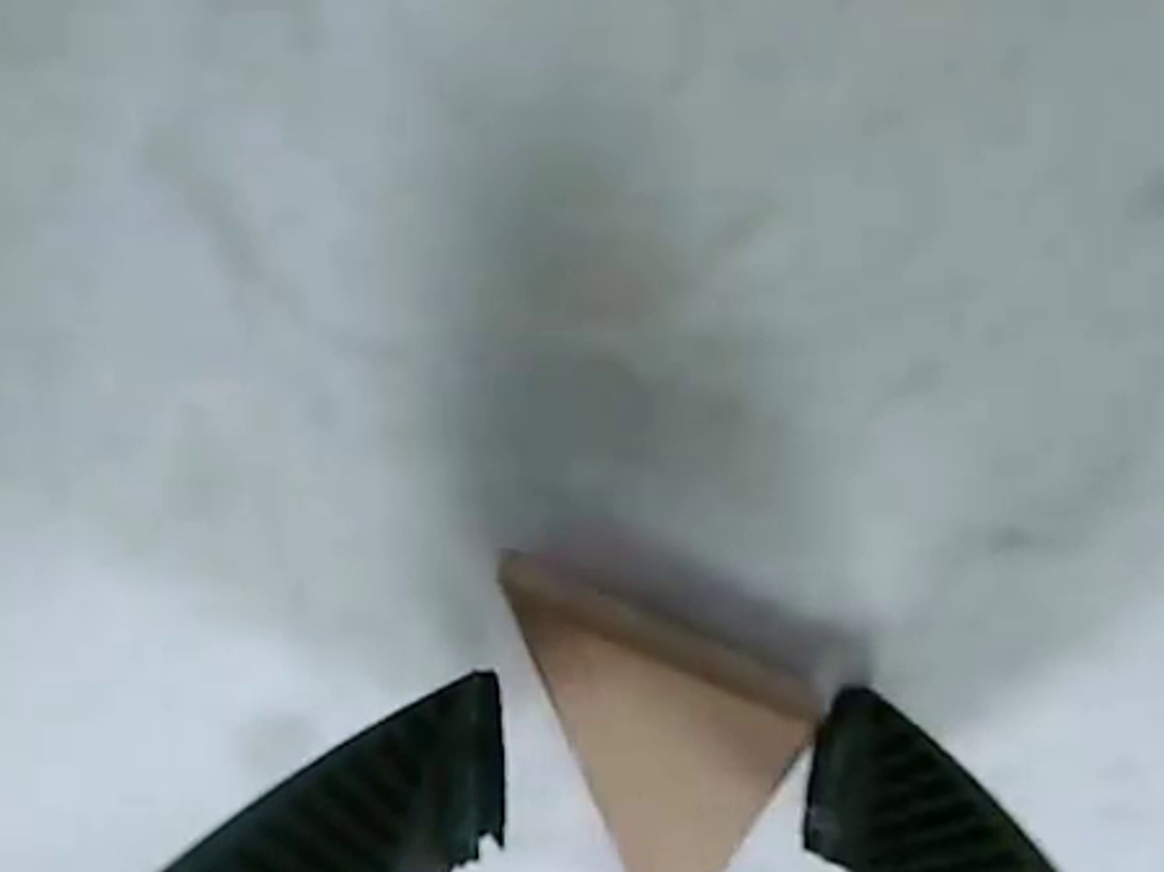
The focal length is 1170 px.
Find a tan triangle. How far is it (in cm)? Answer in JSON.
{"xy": [681, 730], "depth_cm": 13.5}
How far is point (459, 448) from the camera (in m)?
0.127
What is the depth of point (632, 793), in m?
0.145
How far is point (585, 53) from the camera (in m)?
0.103
